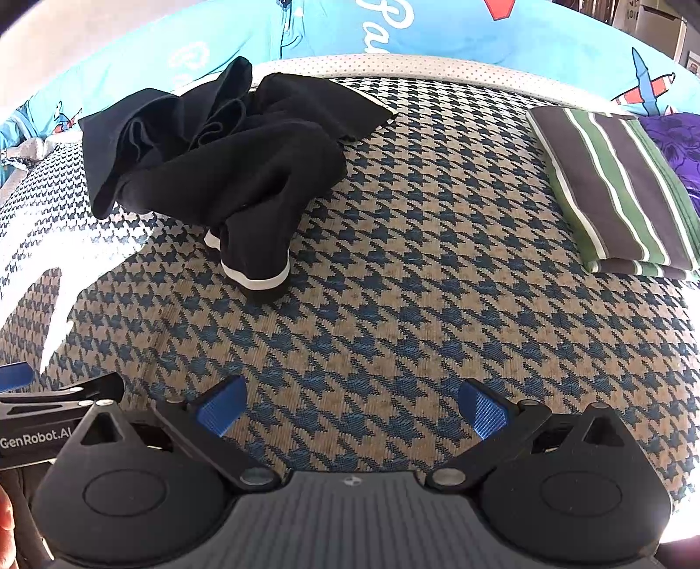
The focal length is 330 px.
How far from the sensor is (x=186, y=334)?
0.197 m

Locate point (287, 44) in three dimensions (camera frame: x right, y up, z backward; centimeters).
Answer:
(-9.9, 40.2, -38.0)

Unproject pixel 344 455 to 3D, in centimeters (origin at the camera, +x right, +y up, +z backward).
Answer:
(-0.4, -7.6, -15.1)

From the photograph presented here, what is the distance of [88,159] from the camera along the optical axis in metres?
0.194

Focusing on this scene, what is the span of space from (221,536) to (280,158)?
194 millimetres

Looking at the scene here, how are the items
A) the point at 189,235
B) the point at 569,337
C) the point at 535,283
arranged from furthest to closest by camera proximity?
the point at 189,235 > the point at 535,283 > the point at 569,337

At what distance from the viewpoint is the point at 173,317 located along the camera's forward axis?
0.204 m

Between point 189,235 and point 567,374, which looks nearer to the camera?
point 567,374

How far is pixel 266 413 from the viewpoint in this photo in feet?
0.542

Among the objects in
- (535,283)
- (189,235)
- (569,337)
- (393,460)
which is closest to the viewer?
(393,460)

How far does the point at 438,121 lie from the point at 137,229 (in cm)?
33.9

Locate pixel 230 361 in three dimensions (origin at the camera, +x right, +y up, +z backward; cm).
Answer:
(-7.3, -3.4, -18.4)

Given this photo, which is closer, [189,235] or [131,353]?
[131,353]

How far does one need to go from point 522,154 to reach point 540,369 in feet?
0.762

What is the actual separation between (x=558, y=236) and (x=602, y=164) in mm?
103

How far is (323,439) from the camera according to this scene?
0.156 m

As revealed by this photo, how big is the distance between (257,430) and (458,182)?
0.799 ft

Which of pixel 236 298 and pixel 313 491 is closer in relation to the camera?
pixel 313 491

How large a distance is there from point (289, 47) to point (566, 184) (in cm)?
43.8

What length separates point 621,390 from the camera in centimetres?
14.9

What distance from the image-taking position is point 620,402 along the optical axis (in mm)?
145

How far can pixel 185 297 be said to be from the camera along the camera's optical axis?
0.214 m

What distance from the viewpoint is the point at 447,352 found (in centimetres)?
17.7
